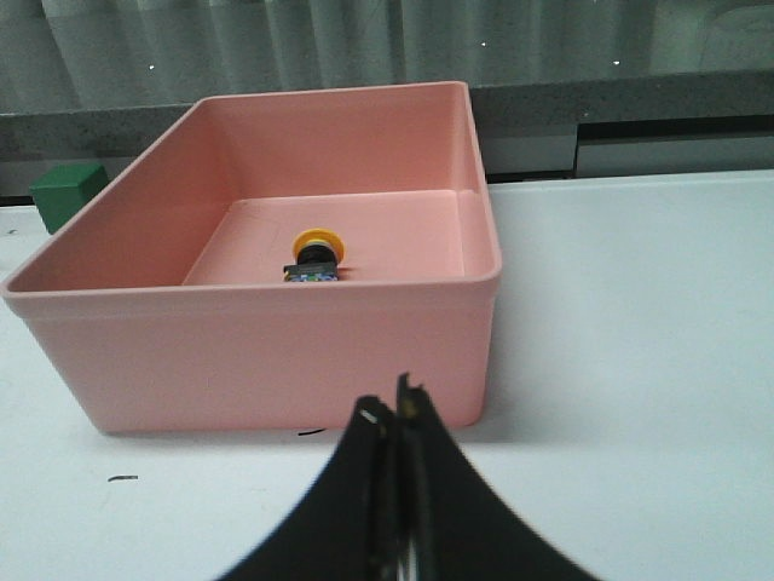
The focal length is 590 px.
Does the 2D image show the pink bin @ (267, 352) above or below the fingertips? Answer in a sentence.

The pink bin @ (267, 352) appears above the fingertips in the 2D image.

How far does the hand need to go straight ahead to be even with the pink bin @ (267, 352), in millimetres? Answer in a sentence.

It's 164 mm.

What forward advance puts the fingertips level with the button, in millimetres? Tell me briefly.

305 mm or so.

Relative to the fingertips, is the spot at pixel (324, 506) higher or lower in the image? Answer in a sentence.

The spot at pixel (324, 506) is lower in the image.

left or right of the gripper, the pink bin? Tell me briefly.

Hmm, left.

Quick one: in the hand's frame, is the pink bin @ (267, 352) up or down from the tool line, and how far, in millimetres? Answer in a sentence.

The gripper should go 67 mm down.

